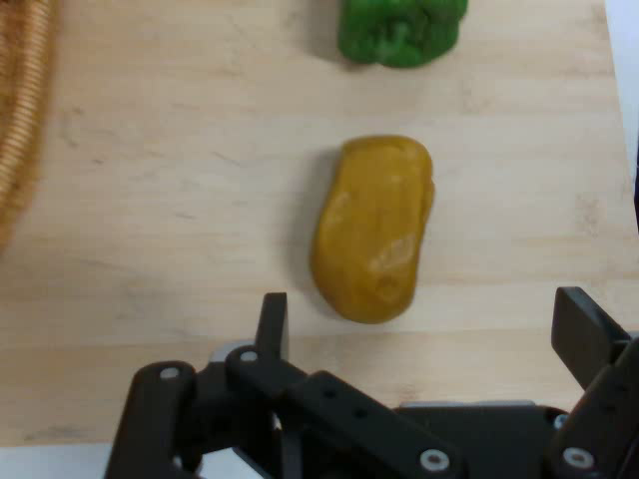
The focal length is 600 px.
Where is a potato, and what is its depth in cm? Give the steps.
Position in the image: (373, 228)
Endpoints: (352, 321), (389, 136)
Size in pixels = √((389 - 352)² + (321 - 136)²) = 189 px
Physical size ≈ 9.2 cm
Distance = focal length · physical size / size in pixels = 600 · 9.2 / 189 = 29.2 cm
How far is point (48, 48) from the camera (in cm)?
31.7
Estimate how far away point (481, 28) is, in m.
0.350
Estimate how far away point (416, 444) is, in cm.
9.9
